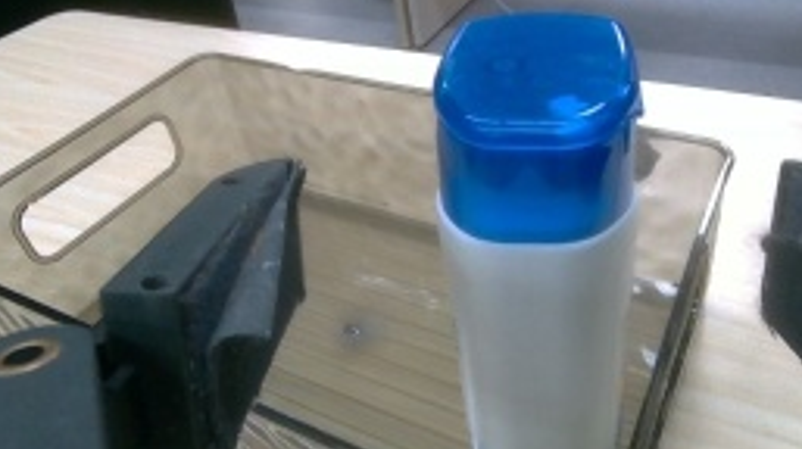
[request] the blue cap how wide
I need it in millimetres. No need to be exact. Answer in JSON.
[reply] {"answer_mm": 28}
